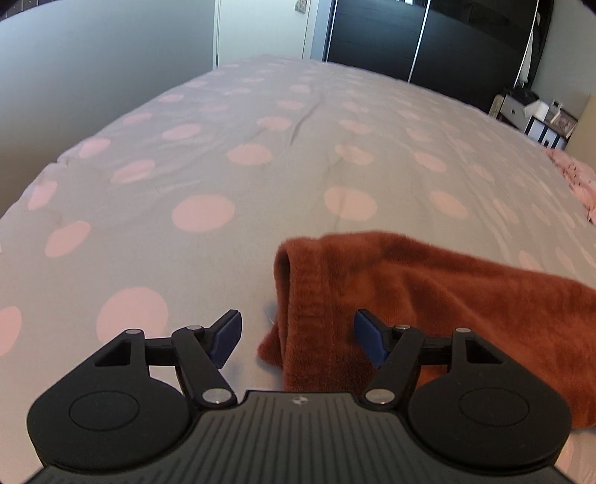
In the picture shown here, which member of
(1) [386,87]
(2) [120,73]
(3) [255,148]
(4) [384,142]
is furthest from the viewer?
(2) [120,73]

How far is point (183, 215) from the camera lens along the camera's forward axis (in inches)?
12.43

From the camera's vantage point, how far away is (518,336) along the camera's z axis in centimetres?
20.0

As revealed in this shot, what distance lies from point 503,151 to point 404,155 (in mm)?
557

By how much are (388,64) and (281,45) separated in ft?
2.935

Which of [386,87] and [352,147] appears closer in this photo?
[352,147]

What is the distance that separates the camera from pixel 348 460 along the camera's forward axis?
41mm

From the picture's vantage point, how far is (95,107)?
3.464ft

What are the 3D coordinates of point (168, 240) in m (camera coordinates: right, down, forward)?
(-0.150, -0.007, 0.286)

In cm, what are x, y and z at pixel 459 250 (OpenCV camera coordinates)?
(21.8, 0.6, 34.1)

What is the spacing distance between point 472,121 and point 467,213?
0.796 meters

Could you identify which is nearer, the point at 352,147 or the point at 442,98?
the point at 352,147

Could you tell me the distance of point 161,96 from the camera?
632 millimetres

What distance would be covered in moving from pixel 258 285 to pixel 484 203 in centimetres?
45.6

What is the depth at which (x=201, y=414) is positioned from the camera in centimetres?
5.4

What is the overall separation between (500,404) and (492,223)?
1.547ft

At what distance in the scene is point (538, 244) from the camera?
15.71 inches

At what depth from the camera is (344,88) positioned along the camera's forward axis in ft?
2.643

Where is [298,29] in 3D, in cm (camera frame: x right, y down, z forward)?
(-2.4, -173.5, 171.5)

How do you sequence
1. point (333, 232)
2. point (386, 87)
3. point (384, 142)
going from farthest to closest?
point (386, 87), point (384, 142), point (333, 232)

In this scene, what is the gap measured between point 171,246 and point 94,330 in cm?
12.7

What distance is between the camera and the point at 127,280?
24.3 cm

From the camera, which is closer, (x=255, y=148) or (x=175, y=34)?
(x=255, y=148)
